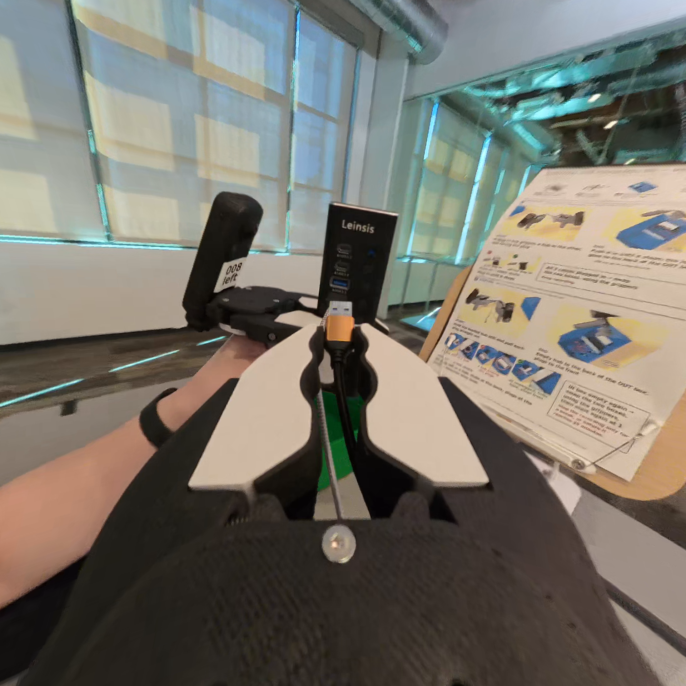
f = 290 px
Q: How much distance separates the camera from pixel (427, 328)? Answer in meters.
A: 3.629 meters from the camera.
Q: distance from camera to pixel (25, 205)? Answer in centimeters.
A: Its depth is about 187.0 centimeters.
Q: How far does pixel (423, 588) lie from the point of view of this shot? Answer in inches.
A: 1.8 inches.
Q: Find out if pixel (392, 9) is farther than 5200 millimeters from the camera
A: no
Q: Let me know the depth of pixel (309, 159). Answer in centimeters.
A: It's about 299.7 centimeters away.
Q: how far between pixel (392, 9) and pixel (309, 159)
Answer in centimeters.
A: Around 126.1 centimeters.
